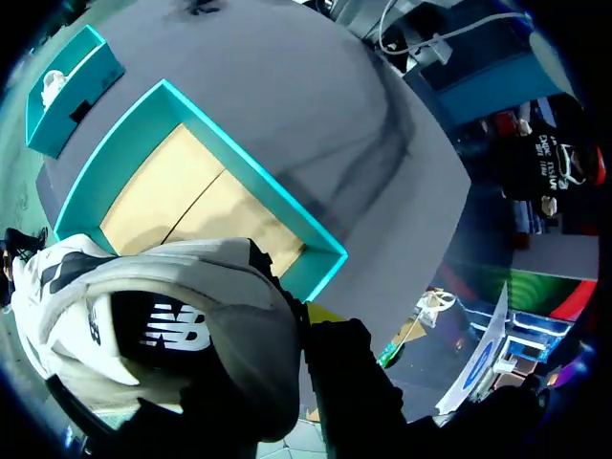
the spot at column 428, row 98 camera depth: 153 centimetres
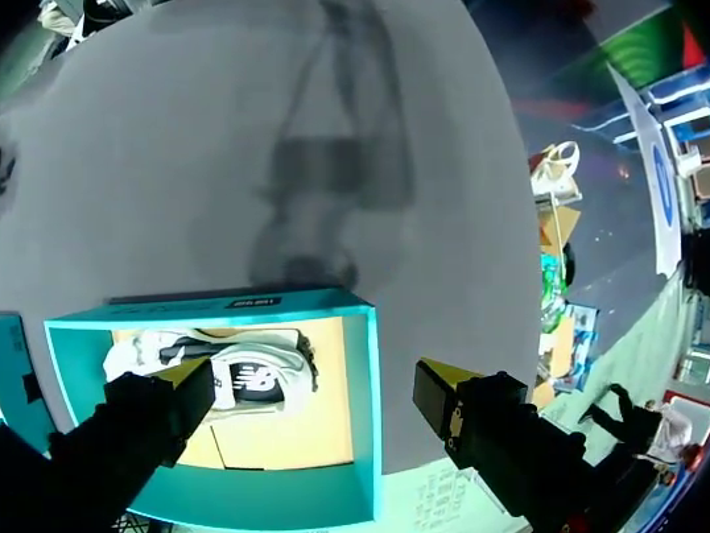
the spot at column 504, row 193 camera depth: 42 centimetres
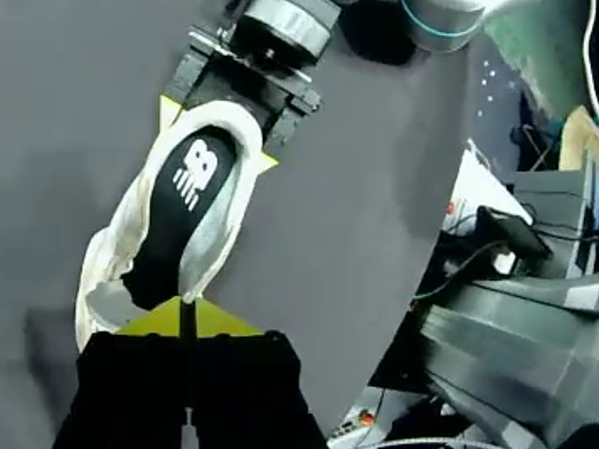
the dark insole located at column 192, row 172 camera depth: 30 centimetres
